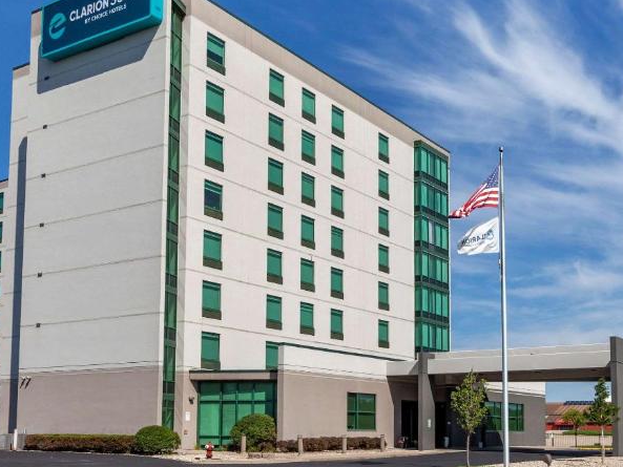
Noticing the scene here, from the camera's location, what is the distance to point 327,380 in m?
56.3

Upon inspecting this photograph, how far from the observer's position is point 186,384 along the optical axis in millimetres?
53057

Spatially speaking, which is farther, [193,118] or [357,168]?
[357,168]

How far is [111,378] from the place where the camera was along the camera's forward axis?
53.5 meters

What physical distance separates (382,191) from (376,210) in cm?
191

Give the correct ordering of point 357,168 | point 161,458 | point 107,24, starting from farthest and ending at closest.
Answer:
1. point 357,168
2. point 107,24
3. point 161,458

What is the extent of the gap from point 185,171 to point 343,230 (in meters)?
17.0

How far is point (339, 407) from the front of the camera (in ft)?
188

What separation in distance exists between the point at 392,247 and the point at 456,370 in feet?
52.1

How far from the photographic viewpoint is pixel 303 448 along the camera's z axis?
50821mm

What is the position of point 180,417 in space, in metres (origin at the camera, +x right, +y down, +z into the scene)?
(-6.83, 9.56, 52.70)

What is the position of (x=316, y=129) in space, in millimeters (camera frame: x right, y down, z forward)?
(348, -6885, 65715)

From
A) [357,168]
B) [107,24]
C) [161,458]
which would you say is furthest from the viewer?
[357,168]

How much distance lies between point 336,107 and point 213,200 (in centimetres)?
1580

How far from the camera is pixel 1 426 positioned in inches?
2332

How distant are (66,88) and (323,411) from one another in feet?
78.1

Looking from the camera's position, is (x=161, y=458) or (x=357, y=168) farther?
(x=357, y=168)

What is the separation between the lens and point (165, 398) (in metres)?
52.0

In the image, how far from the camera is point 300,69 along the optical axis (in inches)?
2542

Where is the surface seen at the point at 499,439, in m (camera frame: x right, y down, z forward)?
(14.04, 15.34, 74.67)

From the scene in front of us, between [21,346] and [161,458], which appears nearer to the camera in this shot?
[161,458]

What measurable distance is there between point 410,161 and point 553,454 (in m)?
29.3

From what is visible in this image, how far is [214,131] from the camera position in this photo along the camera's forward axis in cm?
5611
